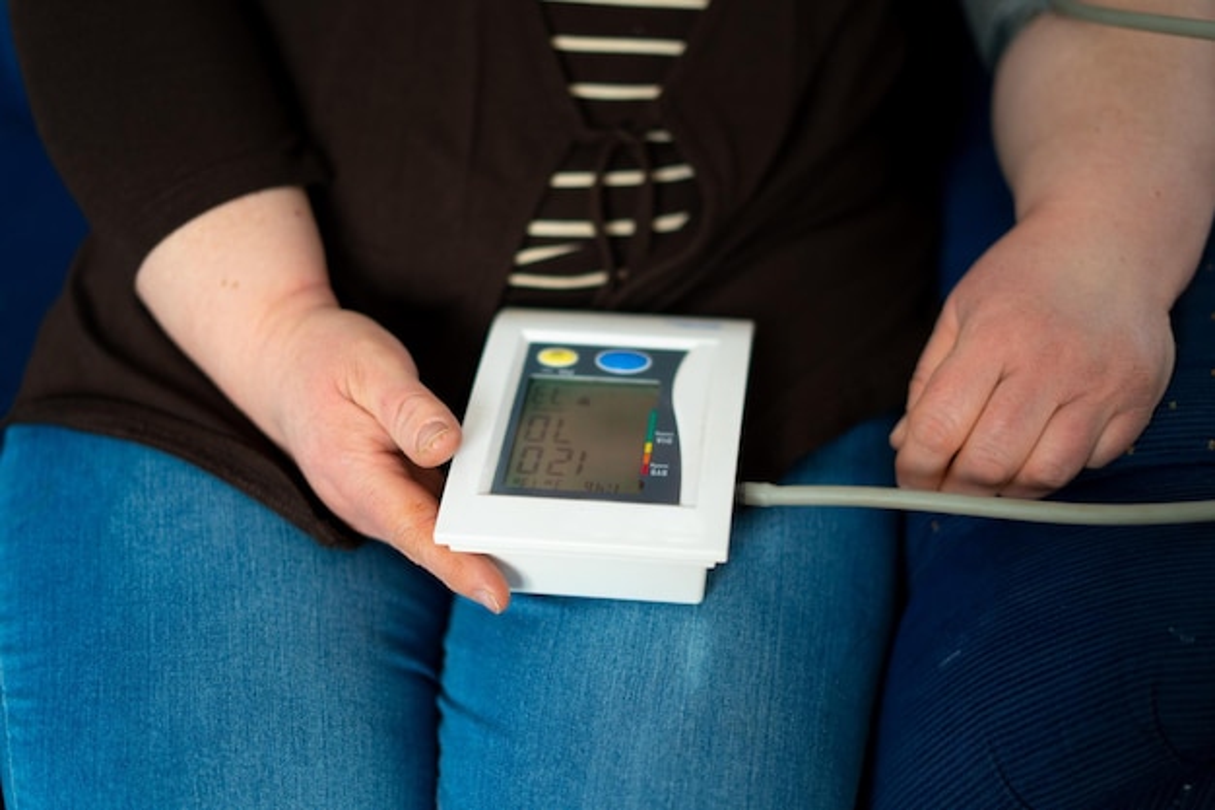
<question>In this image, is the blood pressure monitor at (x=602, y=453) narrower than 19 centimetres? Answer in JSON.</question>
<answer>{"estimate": true}</answer>
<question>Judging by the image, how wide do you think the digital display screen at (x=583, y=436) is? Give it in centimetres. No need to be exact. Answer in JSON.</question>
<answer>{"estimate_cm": 6}</answer>
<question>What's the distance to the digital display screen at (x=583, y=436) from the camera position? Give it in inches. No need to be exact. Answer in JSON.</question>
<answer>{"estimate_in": 31}</answer>
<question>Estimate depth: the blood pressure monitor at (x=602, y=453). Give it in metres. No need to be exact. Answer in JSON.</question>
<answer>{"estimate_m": 0.78}</answer>
